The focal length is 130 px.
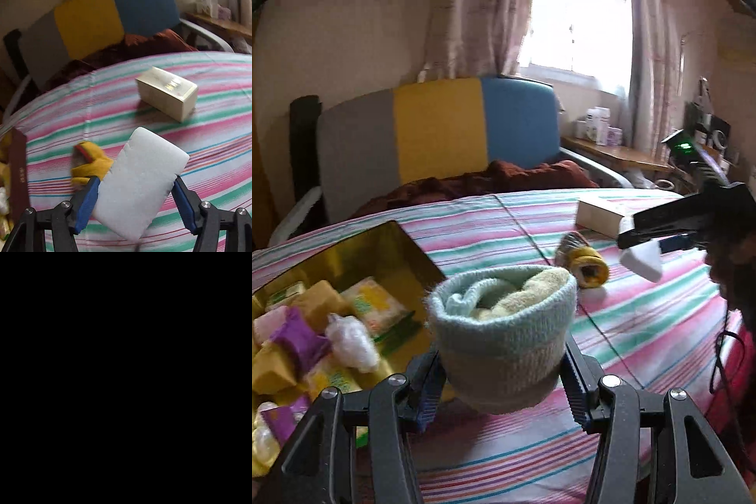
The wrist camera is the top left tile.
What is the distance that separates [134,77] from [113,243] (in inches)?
12.62

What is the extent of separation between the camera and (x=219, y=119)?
0.189m

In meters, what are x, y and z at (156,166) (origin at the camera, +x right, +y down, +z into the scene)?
(0.025, 0.033, 0.103)

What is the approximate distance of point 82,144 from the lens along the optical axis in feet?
0.548

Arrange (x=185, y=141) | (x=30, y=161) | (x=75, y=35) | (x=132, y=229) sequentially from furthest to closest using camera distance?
(x=75, y=35)
(x=30, y=161)
(x=185, y=141)
(x=132, y=229)

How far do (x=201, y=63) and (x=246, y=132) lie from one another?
0.714 feet

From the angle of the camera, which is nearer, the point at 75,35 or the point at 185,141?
the point at 185,141

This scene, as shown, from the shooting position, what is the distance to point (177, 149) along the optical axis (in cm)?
10.7

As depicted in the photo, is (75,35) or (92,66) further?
(75,35)

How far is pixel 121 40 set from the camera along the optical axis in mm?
613

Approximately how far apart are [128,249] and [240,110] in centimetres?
29.5

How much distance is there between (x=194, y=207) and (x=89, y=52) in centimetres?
91.0

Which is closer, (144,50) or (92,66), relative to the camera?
(144,50)

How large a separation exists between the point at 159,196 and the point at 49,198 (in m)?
0.196

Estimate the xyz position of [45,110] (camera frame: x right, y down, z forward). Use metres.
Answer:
(-0.229, -0.048, 0.330)

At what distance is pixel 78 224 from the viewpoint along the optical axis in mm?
57

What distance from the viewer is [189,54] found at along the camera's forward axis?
318 millimetres

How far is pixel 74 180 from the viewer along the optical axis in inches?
5.78

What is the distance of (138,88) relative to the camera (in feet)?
0.759

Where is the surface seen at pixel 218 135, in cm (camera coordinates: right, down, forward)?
(14.4, 1.1, 17.3)

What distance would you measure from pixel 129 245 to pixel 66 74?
659 mm

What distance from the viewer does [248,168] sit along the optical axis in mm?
127

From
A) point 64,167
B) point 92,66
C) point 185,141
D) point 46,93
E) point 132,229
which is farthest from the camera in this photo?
point 92,66
